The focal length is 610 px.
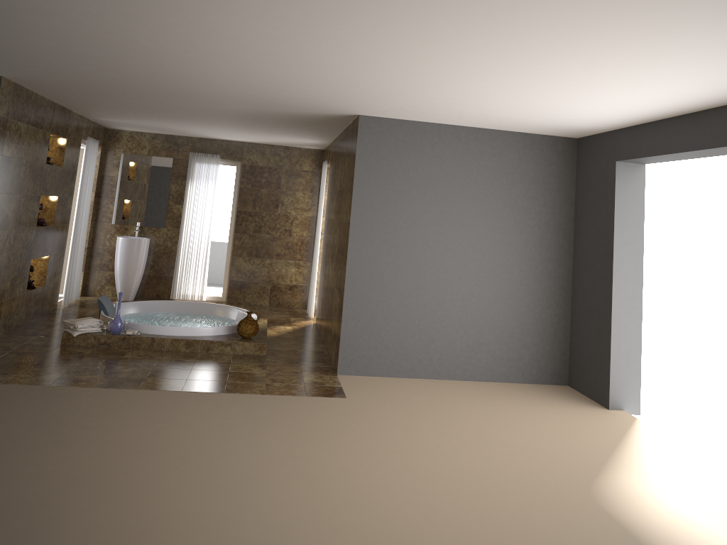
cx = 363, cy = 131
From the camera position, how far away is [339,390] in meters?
5.28

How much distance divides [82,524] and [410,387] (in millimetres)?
3308

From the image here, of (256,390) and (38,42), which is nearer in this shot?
(38,42)

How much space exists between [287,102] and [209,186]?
4.25 metres

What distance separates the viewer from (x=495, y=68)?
389cm

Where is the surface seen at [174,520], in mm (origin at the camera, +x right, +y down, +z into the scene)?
(-901, 1853, 2921)

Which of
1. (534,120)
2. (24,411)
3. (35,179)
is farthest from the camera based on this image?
(35,179)

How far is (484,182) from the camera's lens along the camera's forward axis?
20.5 ft

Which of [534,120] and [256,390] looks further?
[534,120]

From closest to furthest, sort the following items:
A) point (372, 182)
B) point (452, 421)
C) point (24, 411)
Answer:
point (24, 411) < point (452, 421) < point (372, 182)

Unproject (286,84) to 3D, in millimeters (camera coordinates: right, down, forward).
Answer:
(-619, -381, 4931)

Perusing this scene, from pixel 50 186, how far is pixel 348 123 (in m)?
3.61

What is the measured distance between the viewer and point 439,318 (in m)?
6.01

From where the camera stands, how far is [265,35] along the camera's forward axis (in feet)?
11.8

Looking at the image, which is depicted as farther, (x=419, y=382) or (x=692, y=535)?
(x=419, y=382)

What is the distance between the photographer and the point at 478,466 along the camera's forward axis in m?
3.88

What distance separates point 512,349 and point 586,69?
345 centimetres

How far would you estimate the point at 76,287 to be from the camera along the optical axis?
8434 mm

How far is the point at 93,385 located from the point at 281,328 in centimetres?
316

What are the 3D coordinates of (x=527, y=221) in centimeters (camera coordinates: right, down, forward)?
(167, 92, 627)

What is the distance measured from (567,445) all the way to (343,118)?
3.56 metres

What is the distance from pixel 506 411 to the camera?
510 cm

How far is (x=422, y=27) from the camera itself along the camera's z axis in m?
3.19
